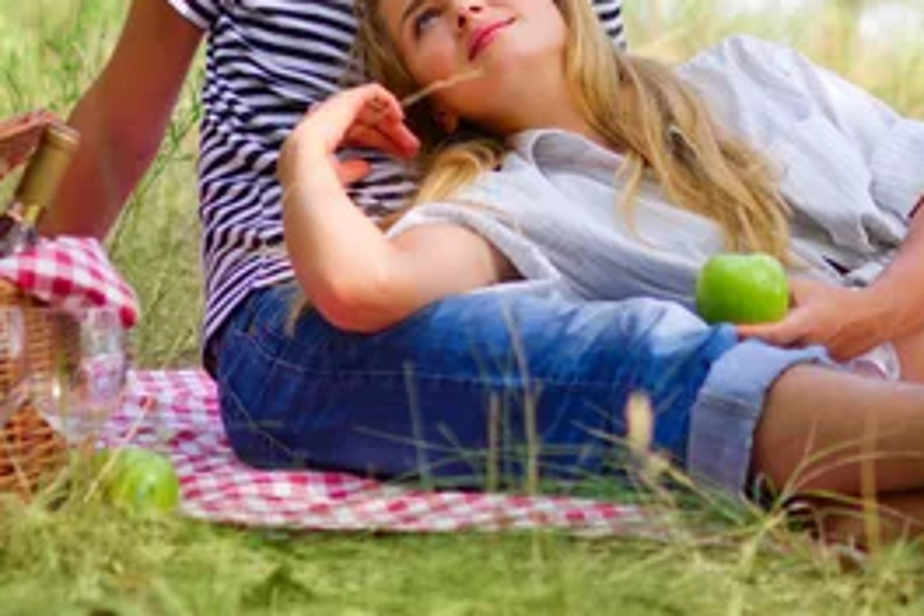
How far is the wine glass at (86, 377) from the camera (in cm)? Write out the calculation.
Endpoints: (80, 308), (79, 446)
Real size ≈ 16.3 cm
Size in pixels = √((80 - 79)² + (446 - 308)²) = 138 px
Focal length ≈ 2330 px
Depth = focal length × real size / size in pixels = 2330 × 16.3 / 138 = 275.2 cm
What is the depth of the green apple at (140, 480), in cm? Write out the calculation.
Endpoints: (99, 479), (178, 479)
Real size ≈ 8.9 cm
Size in pixels = 178 - 99 = 79 px
Depth = focal length × real size / size in pixels = 2330 × 8.9 / 79 = 262.5 cm
